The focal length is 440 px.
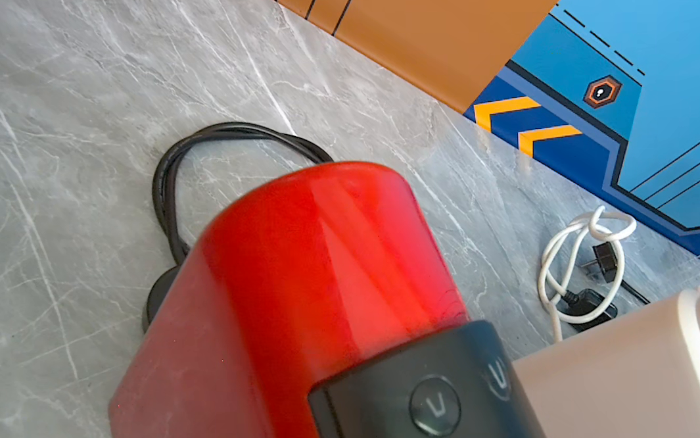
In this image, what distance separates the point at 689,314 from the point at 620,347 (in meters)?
0.04

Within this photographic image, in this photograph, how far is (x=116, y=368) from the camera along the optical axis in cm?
25.6

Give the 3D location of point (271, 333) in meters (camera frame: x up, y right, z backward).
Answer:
(-0.026, -0.018, -0.108)

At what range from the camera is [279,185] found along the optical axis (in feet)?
0.39

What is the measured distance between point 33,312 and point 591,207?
0.65 metres

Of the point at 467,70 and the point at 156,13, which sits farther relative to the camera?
the point at 467,70

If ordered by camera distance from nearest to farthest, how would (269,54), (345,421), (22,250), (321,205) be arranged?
(345,421) < (321,205) < (22,250) < (269,54)

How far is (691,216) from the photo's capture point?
0.72m

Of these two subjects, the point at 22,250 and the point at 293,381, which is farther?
the point at 22,250

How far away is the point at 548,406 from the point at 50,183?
1.099ft

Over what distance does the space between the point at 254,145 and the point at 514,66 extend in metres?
0.37

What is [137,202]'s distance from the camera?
313 millimetres

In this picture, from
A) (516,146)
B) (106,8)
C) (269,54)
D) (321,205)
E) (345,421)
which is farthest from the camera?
(516,146)

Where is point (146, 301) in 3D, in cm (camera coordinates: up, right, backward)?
(-4.8, -12.3, -28.0)

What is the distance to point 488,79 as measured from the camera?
58.2cm

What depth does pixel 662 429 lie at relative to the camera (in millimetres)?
192

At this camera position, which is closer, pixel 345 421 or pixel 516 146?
pixel 345 421

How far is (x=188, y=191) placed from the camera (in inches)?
13.22

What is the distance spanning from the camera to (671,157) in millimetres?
637

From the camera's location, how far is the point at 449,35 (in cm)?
54.6

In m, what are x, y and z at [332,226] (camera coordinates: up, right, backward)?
(-0.002, -0.004, -0.111)

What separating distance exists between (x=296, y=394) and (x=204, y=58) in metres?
0.37

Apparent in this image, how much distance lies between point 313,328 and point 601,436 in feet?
0.66
